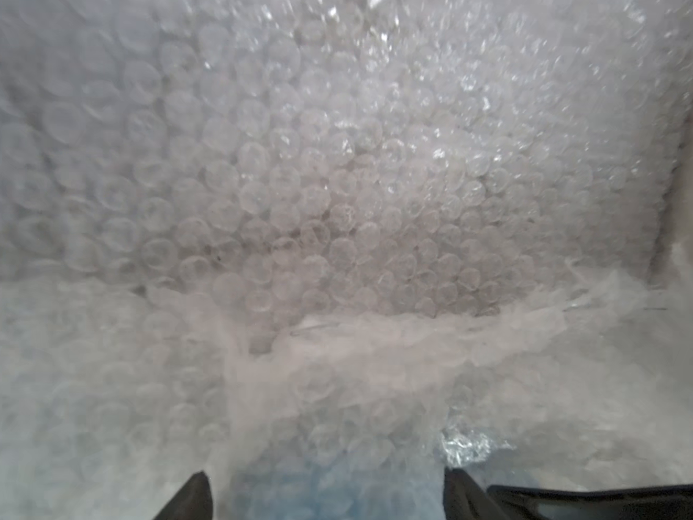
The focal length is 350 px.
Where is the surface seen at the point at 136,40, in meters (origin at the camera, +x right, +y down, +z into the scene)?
(-0.053, -0.052, 0.090)

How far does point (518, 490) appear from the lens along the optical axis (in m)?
0.120

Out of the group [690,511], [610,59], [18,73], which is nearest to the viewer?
[18,73]

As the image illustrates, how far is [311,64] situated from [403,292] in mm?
77

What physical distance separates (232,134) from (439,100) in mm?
71

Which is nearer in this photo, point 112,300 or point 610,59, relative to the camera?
point 112,300

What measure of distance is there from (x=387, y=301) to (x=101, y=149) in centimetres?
9.7

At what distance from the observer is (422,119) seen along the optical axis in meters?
0.124

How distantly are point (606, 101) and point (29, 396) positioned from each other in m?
0.228

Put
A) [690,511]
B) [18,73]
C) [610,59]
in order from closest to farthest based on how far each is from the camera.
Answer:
[18,73] → [690,511] → [610,59]

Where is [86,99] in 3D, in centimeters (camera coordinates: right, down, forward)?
(-6.5, -3.7, 8.8)

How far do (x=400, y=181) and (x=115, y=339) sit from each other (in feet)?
0.330

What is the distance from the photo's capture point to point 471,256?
0.141 m

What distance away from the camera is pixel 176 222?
9.9 centimetres

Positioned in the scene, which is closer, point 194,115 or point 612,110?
point 194,115

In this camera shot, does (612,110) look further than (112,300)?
Yes

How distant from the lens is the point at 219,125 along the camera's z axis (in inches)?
3.95

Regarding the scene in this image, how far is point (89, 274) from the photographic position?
9.3cm

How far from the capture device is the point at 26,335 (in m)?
0.089

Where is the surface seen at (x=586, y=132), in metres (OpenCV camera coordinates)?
(0.101, -0.050, 0.155)

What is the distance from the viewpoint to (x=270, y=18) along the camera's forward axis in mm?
102

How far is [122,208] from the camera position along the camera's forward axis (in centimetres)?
9.4
